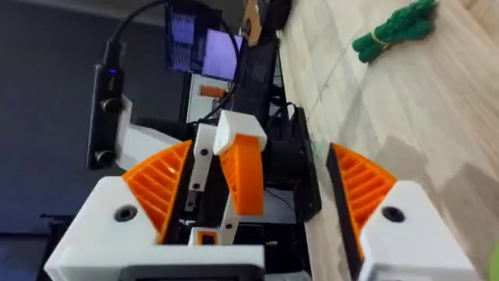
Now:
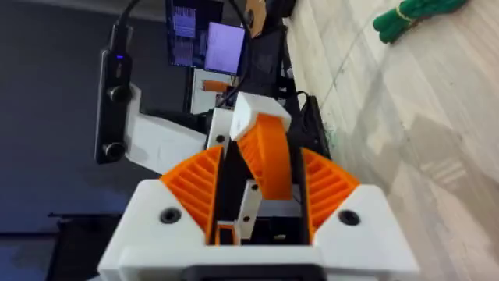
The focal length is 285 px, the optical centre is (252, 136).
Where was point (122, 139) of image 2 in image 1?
[113, 147]
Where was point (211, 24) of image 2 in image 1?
[209, 31]
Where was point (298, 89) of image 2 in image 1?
[288, 100]
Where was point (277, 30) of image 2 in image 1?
[271, 41]
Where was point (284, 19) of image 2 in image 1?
[277, 32]
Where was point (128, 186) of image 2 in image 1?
hidden
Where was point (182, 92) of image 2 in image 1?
[179, 97]
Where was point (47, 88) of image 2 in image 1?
[45, 89]
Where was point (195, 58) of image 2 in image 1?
[193, 63]
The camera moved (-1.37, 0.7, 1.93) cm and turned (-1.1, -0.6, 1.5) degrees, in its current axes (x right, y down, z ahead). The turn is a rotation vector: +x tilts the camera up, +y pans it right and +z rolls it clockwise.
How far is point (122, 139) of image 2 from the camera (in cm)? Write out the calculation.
Same point in image 1: (113, 147)
Lens distortion: small
With the camera's turn undone = (113, 147) rotated by (1.1, 0.6, -1.5) degrees = (117, 145)
Shift in y = 145 - 139 = 6 px, too small to triangulate
Estimated depth: about 31.4 cm
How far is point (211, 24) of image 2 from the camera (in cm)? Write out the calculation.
Same point in image 1: (209, 31)
Lens distortion: small
With the camera's turn undone = (209, 31) rotated by (1.1, 0.6, -1.5) degrees = (209, 26)
Shift in x = 209 - 211 = -2 px, too small to triangulate
Estimated depth: about 169.5 cm
